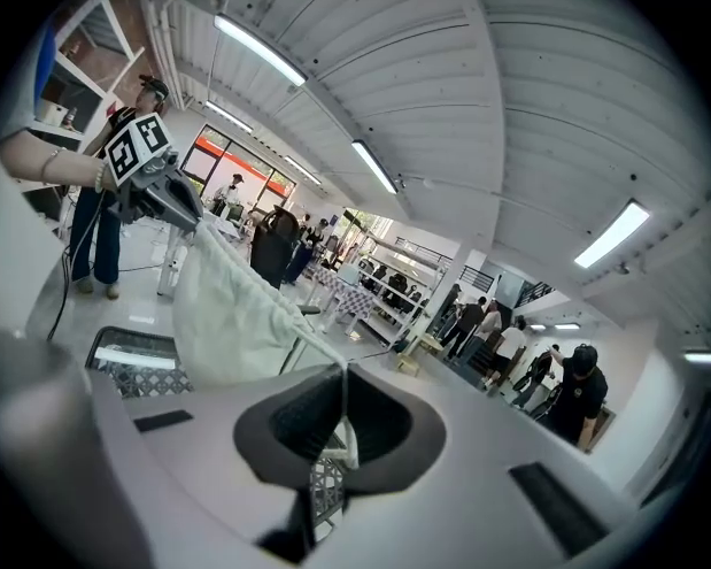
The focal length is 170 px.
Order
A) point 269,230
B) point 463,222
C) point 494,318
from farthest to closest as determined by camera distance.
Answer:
point 494,318
point 463,222
point 269,230

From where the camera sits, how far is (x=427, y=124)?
4.764 ft

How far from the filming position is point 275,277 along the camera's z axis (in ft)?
3.169

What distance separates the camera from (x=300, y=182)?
4351mm

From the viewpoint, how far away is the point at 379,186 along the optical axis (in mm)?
3555

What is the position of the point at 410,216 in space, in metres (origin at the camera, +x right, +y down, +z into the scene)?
(1.324, -1.610, 3.878)

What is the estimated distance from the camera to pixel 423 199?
3101mm

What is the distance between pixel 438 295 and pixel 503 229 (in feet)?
5.666

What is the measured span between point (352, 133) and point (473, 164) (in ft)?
5.578

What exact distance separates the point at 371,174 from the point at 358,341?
3.304 meters

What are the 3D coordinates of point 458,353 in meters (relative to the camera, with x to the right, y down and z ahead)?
(2.478, 1.657, 3.687)

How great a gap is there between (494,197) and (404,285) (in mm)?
2617

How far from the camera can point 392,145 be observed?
6.913ft

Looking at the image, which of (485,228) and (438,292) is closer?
(485,228)

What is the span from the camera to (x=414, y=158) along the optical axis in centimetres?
214.3

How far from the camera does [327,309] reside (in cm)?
352.5

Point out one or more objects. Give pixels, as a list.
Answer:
- bag [232, 312]

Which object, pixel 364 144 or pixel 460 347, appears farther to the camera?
pixel 460 347
